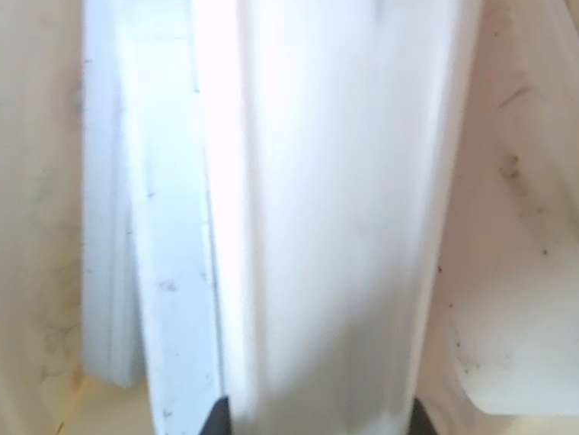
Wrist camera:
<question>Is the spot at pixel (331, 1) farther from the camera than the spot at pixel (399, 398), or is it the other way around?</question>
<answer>The spot at pixel (399, 398).</answer>
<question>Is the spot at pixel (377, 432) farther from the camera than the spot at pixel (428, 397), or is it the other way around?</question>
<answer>The spot at pixel (428, 397).</answer>
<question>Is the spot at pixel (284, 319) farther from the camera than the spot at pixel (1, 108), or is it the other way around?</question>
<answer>The spot at pixel (1, 108).</answer>
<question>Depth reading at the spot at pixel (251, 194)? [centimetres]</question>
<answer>7.7cm.</answer>
